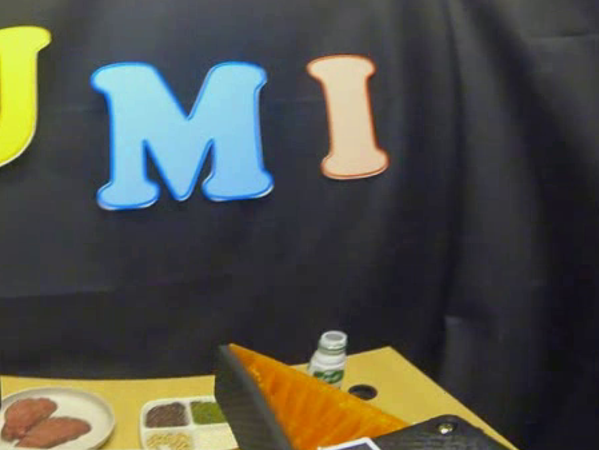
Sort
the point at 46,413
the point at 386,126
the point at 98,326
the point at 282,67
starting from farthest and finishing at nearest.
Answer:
the point at 386,126 > the point at 282,67 > the point at 98,326 > the point at 46,413

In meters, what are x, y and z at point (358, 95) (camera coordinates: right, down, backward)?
(0.152, -0.325, -0.966)

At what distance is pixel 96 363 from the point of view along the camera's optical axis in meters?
0.778

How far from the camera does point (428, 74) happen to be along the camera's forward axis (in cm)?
102.8

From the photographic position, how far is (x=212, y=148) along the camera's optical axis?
32.80 inches

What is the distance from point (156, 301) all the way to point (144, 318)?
48 millimetres

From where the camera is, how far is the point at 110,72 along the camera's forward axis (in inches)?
28.13

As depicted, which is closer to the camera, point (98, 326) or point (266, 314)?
point (98, 326)

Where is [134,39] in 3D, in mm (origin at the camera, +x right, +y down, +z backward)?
(-293, -412, -726)

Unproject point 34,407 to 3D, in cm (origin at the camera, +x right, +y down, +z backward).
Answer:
(-37.6, 34.8, -54.1)

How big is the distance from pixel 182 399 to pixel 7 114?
670 millimetres

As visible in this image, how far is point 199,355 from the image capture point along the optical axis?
88.5 cm

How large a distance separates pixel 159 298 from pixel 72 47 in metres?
0.592

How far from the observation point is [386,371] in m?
0.846

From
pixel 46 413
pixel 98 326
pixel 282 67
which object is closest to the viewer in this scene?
pixel 46 413

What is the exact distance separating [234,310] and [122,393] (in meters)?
0.309

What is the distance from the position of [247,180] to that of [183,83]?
0.256 m

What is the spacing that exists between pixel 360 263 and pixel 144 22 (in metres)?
0.761

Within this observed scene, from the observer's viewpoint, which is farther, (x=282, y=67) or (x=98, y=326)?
(x=282, y=67)

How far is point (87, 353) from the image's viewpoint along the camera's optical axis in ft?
2.513

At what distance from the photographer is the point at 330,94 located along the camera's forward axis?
3.072ft

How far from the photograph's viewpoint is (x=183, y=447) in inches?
21.53

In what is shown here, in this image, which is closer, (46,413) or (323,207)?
(46,413)
